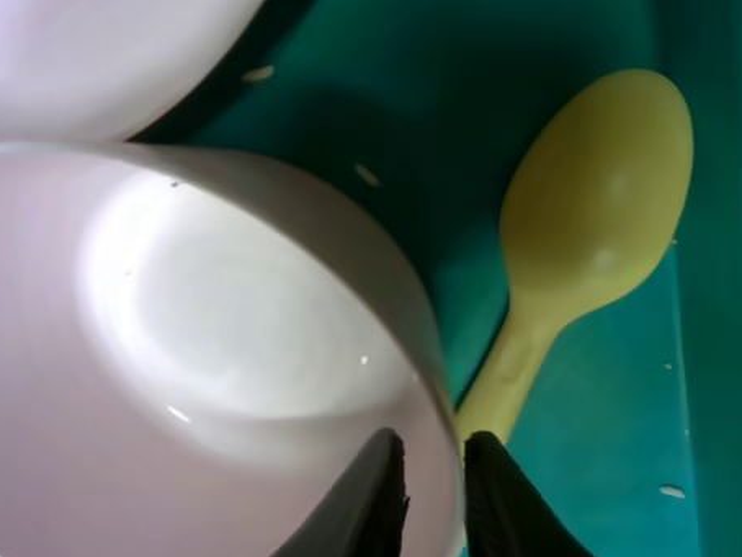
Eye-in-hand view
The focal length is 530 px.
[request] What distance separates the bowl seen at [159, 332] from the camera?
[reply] 13.2 cm
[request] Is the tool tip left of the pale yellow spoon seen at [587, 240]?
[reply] Yes
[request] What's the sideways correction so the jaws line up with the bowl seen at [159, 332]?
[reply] 6.8 cm to the left
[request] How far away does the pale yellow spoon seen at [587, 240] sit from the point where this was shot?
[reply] 10.7 cm
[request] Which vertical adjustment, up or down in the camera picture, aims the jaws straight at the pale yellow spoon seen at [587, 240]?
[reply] Up
